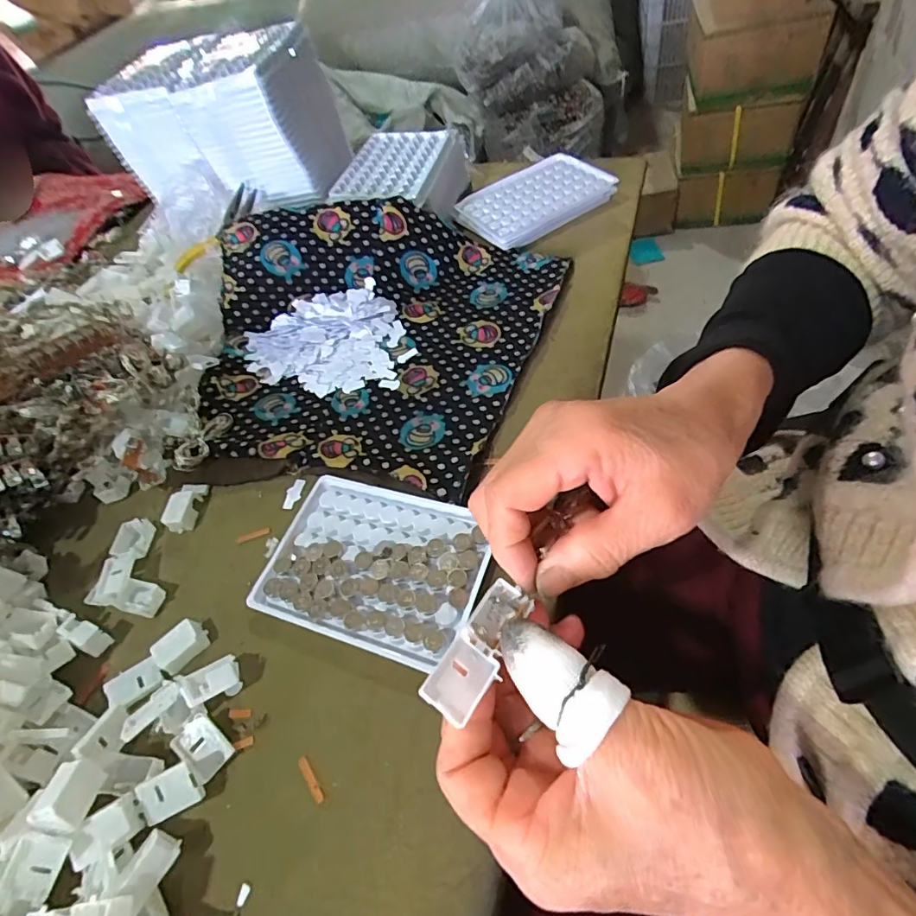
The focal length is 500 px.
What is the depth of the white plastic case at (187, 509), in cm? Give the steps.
Opposite edges: (192, 484), (174, 532)
Actual size ≈ 3.5 cm
Size in the image = sqrt((192 - 174)^2 + (532 - 484)^2) = 51 px
Distance = focal length * actual size / size in the image = 500 * 3.5 / 51 = 34.3 cm
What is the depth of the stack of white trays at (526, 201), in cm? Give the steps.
Opposite edges: (472, 232), (601, 169)
Actual size ≈ 13.8 cm
Size in the image = sqrt((601 - 472)^2 + (232 - 169)^2) = 144 px
Distance = focal length * actual size / size in the image = 500 * 13.8 / 144 = 47.9 cm
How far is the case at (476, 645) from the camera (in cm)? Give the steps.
Opposite edges: (522, 592), (439, 712)
Actual size ≈ 5.5 cm
Size in the image = sqrt((522 - 439)^2 + (712 - 592)^2) = 146 px
Distance = focal length * actual size / size in the image = 500 * 5.5 / 146 = 18.8 cm
